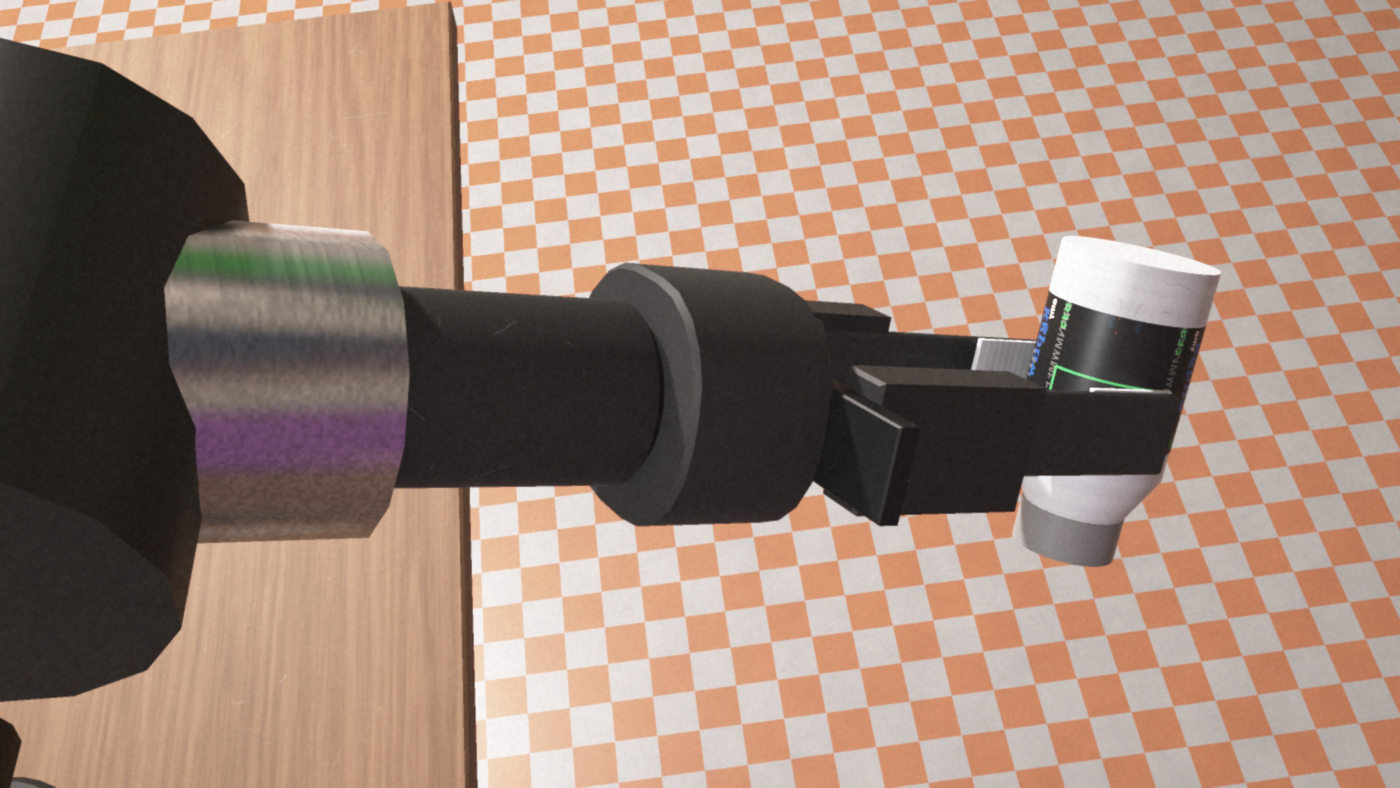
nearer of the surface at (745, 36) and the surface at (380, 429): the surface at (380, 429)
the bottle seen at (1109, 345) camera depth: 380 mm
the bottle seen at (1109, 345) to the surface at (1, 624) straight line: 275 mm
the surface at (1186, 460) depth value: 1810 mm
